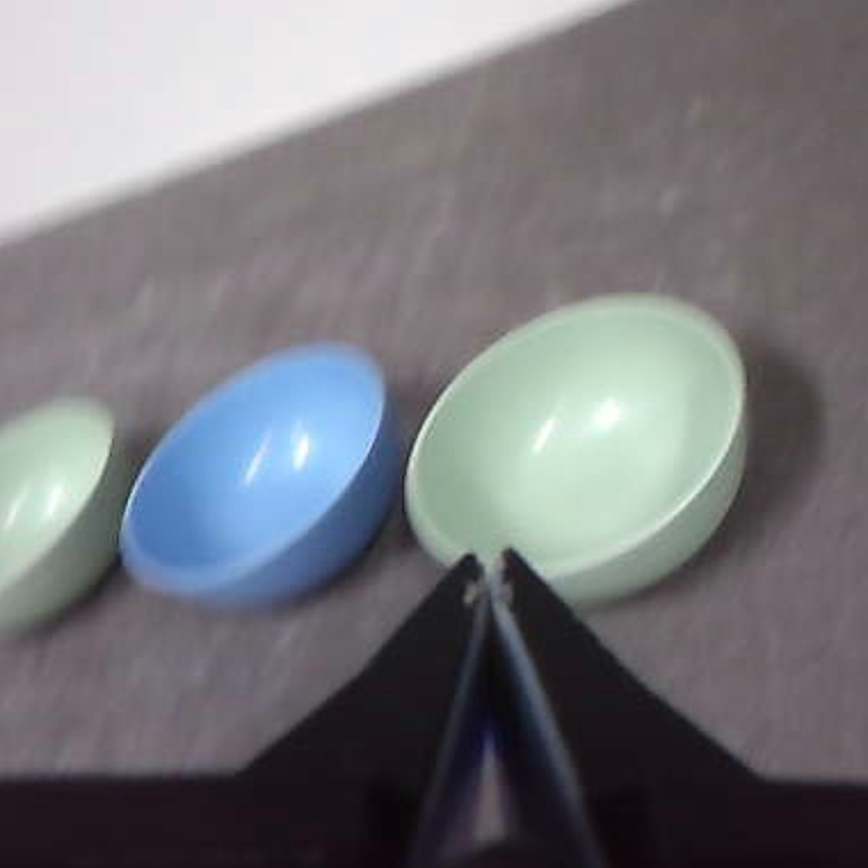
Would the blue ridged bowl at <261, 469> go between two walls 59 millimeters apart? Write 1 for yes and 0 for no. 0
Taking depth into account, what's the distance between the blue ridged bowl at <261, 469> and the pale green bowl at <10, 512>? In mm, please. Approximately 164 millimeters.
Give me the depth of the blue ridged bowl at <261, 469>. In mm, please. Maybe 522 millimeters.
